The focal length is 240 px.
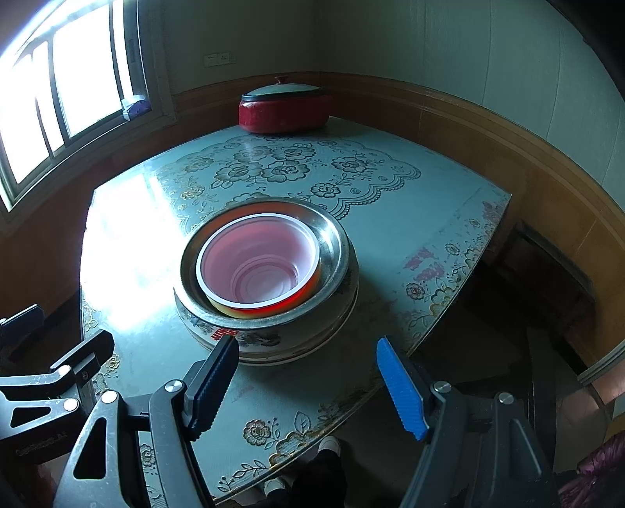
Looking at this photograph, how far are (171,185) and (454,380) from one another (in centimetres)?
135.3

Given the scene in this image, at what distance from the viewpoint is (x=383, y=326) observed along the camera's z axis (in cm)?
25.7

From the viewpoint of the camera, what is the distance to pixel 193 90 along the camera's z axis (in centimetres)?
100.1

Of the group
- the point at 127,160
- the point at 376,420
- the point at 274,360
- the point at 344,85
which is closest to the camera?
the point at 274,360

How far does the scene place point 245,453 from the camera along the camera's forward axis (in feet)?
0.557

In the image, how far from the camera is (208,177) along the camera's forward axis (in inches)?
19.90

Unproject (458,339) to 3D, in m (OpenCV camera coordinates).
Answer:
(0.800, 0.365, 1.062)

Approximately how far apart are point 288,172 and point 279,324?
412 mm

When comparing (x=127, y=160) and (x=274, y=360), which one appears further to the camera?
(x=127, y=160)

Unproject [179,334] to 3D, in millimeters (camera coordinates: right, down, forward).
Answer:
(-152, 75, 250)

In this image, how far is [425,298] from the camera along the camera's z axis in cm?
28.0

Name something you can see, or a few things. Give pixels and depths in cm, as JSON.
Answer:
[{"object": "steel bowl", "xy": [336, 250], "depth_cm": 23.2}, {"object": "red lidded pot", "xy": [283, 106], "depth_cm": 61.0}, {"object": "pale blue floral table", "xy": [391, 219], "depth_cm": 38.4}]

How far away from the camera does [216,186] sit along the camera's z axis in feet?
1.546

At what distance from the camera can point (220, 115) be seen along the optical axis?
121.6 cm

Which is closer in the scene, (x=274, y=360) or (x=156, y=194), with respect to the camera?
(x=274, y=360)

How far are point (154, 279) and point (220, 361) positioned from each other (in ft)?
0.927

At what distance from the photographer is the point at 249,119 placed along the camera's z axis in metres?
0.661

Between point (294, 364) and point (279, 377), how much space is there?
0.021m
